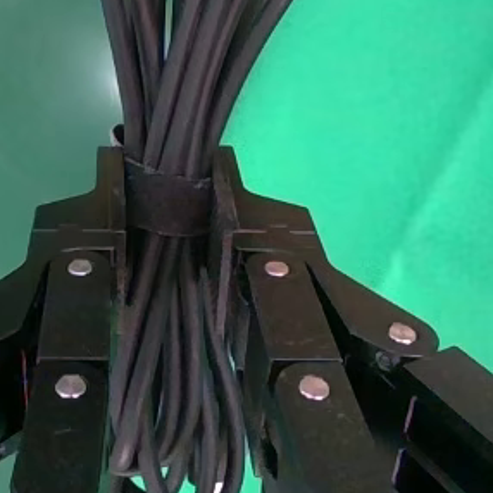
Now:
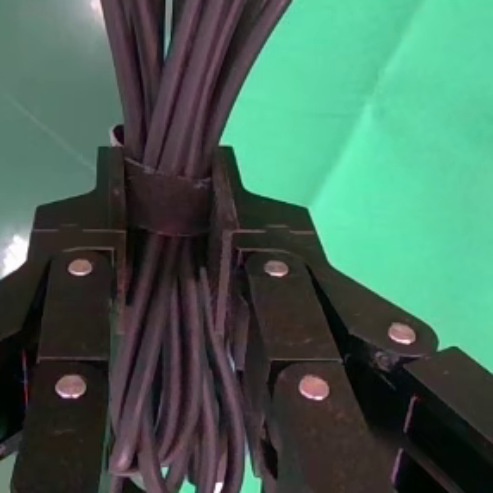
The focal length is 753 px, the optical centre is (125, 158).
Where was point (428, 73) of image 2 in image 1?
[455, 229]
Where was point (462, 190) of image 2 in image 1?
[492, 342]
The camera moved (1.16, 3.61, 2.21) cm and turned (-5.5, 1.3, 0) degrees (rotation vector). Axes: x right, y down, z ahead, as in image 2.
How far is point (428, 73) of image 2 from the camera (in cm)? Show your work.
Match in image 1: (455, 229)
Lens distortion: small
Corrected for the turn = (455, 229) rotated by (5.5, -1.3, 0) degrees = (433, 156)
Disparity in y = 156 − 73 = 83 px
Pixels from centre = 156 − 158 = -2 px
Depth = (focal length × move down − pixels from centre × move ahead) ÷ disparity = (753 × 3.61 − (-2) × 2.21) ÷ 83 = (2718.33 − (-4.42)) ÷ 83 = 2722.75 ÷ 83 = 32.8 cm
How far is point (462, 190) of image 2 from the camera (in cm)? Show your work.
Match in image 1: (492, 342)
Lens distortion: small
Corrected for the turn = (492, 342) rotated by (5.5, -1.3, 0) degrees = (465, 265)
Disparity in y = 265 − 190 = 75 px
Pixels from centre = 265 − 158 = 107 px
Depth = (focal length × move down − pixels from centre × move ahead) ÷ disparity = (753 × 3.61 − 107 × 2.21) ÷ 75 = (2718.33 − 236.47) ÷ 75 = 2481.86 ÷ 75 = 33.1 cm
